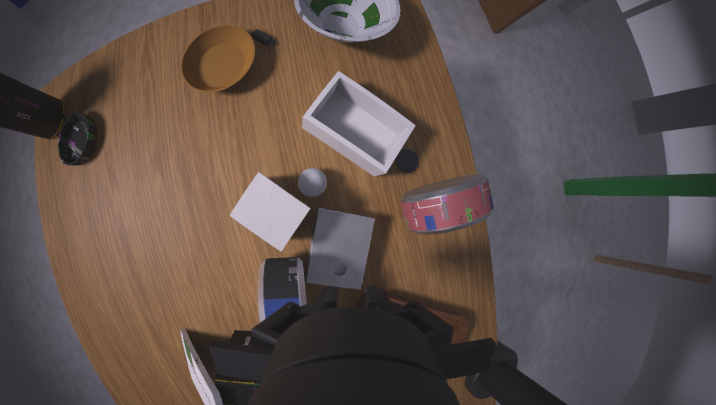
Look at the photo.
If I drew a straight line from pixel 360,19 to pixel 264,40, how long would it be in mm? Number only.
108

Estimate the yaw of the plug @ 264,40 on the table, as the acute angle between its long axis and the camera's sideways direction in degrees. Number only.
34

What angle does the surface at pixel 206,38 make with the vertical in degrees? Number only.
32

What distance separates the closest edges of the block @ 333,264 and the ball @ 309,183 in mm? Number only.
10

